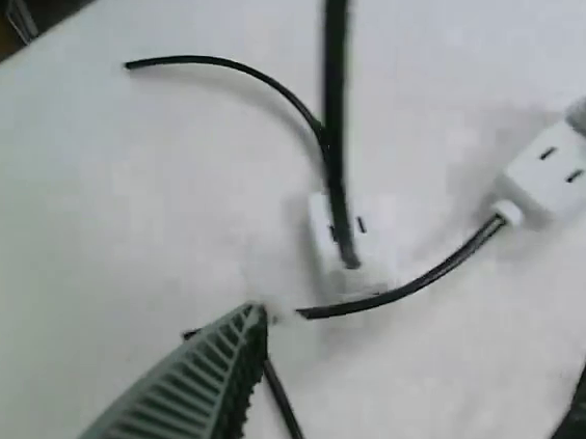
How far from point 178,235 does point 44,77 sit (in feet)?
0.30

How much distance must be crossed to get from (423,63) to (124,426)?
16.9 centimetres

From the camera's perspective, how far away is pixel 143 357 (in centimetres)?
19.9

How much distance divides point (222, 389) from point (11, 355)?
0.16 m

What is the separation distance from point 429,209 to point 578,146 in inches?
2.22

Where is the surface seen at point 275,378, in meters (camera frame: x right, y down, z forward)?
(-0.007, 0.065, 0.192)

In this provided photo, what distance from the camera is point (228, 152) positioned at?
0.20 metres

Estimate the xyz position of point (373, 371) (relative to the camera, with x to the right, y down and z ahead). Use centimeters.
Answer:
(3.2, 6.0, 18.7)

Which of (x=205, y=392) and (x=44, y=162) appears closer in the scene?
(x=205, y=392)

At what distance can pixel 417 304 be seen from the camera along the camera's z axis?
0.18 meters

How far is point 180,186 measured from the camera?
0.653ft

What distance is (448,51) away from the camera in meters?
0.19

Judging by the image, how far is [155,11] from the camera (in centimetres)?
20.5

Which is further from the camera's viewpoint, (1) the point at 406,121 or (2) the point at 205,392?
(1) the point at 406,121

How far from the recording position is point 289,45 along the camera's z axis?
19.7cm

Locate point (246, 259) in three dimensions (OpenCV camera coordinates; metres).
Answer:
(-0.019, 0.017, 0.194)

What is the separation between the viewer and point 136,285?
200mm

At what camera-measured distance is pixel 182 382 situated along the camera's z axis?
9.5cm

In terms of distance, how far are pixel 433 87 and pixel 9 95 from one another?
18.3 centimetres

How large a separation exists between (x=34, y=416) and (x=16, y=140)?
4.79 inches
